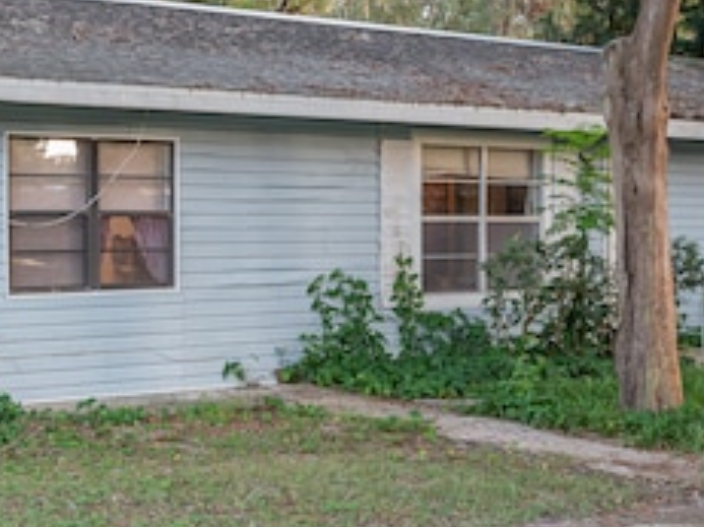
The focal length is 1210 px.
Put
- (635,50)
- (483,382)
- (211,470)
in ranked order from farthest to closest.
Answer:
(483,382), (635,50), (211,470)

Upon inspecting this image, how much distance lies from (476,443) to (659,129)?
2.37m

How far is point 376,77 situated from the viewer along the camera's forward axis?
34.7 ft

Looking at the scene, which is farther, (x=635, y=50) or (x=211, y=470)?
(x=635, y=50)

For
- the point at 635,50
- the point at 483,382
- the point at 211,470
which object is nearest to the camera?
the point at 211,470

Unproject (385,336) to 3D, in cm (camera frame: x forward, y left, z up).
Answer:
(1049, -26, -61)

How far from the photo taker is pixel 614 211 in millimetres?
9279

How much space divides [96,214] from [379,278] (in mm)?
2792

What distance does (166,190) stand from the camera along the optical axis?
29.8ft

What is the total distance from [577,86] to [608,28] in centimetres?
792

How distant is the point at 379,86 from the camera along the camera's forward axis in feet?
33.3

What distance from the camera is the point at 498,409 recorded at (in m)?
8.88

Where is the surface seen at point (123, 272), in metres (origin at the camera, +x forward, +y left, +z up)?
(8.94, 1.71, -0.07)

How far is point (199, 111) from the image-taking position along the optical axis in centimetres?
850

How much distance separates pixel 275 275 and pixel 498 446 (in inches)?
109

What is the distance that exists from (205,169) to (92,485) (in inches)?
141

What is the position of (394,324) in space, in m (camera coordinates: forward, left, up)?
(10.58, -0.34, -0.51)

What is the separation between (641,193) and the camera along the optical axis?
8.20 metres

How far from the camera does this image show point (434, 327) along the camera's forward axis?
418 inches

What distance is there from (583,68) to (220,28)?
4.80m

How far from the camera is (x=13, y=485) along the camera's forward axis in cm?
615

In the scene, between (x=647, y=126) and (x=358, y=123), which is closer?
(x=647, y=126)
